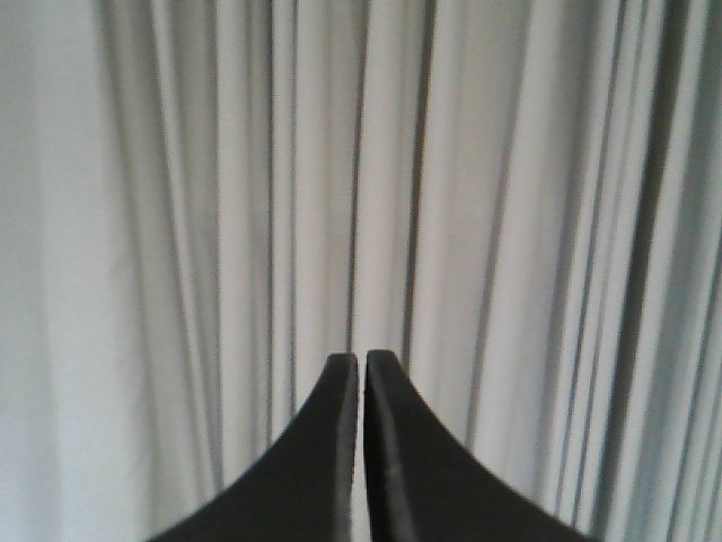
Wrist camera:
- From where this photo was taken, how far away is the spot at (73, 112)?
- 33.4 in
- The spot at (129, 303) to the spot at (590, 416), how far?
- 33.0 in
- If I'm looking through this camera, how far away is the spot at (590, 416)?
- 41.3 in
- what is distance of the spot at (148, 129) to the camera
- 36.1 in
